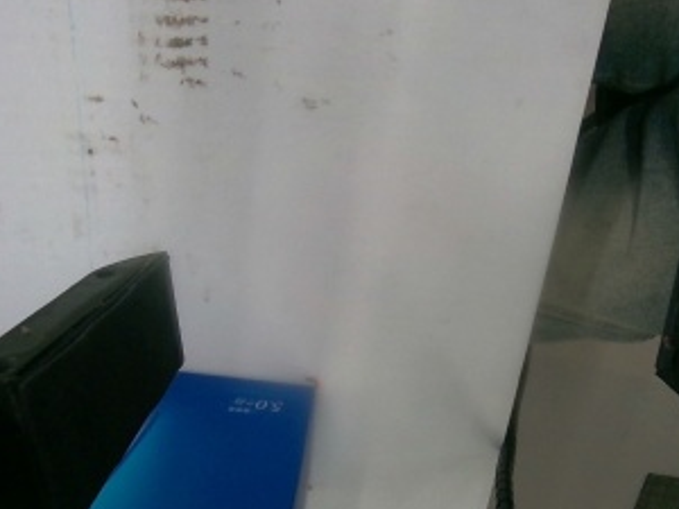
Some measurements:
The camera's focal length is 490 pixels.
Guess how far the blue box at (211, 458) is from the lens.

Roughly 27.6 centimetres

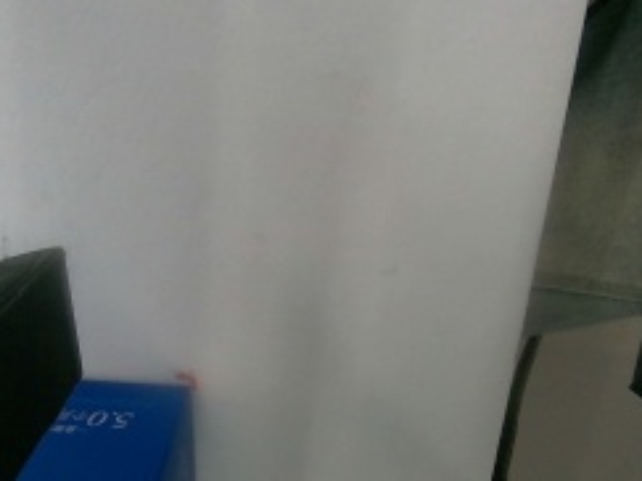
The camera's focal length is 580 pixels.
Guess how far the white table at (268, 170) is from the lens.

Roughly 22.5 centimetres

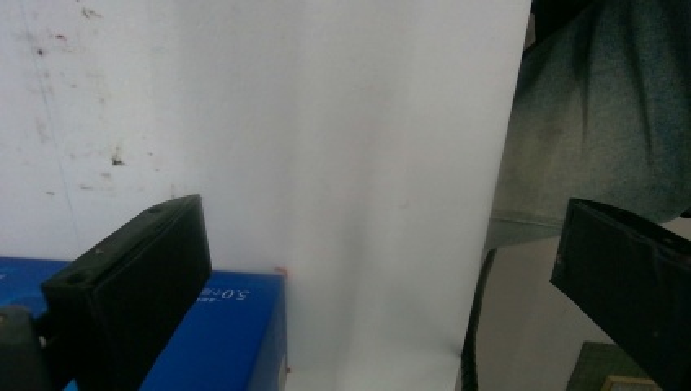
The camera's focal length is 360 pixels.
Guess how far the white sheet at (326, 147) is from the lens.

Roughly 23.1 centimetres

